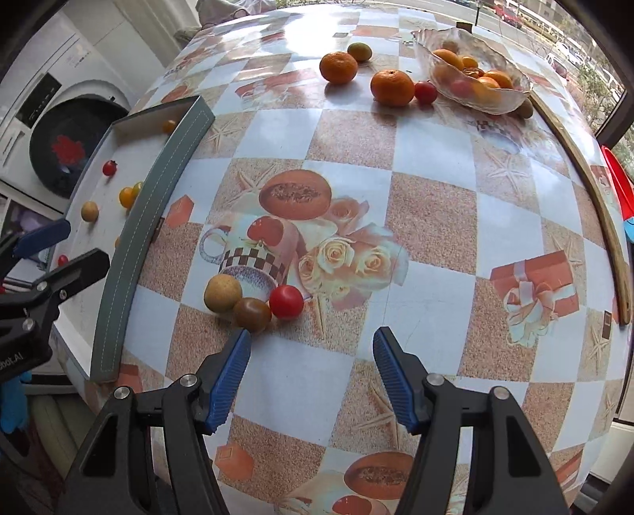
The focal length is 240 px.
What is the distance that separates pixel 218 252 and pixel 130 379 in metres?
0.150

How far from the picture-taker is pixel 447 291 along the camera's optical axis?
5.21 inches

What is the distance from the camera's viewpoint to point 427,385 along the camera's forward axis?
0.070 m

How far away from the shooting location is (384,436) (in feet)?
0.391

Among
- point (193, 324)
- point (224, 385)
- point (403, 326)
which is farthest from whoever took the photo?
point (193, 324)

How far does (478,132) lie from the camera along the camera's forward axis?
0.151m

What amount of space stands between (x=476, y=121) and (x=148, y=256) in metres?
0.324

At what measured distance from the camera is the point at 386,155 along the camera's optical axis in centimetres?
16.1

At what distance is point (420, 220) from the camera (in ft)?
0.478

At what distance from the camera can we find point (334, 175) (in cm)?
16.4

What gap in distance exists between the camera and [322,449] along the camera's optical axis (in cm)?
12.3

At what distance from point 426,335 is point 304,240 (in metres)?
0.097

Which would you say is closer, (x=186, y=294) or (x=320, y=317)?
(x=320, y=317)

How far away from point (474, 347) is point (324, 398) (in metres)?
0.098

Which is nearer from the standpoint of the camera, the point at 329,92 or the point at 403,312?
the point at 403,312

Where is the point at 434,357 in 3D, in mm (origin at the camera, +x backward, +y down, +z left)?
(-125, 52, -73)

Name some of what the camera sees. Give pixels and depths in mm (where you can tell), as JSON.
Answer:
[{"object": "glass bowl", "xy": [511, 99]}, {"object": "small red tomato", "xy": [426, 91], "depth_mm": 152}, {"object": "tan round fruit", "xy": [222, 292], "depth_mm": 140}, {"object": "greenish fruit", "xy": [359, 52]}, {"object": "red cherry tomato", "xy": [285, 302], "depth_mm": 135}, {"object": "bench", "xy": [436, 221], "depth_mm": 144}]

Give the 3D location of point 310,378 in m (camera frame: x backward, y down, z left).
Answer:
(-0.137, 0.065, 0.001)
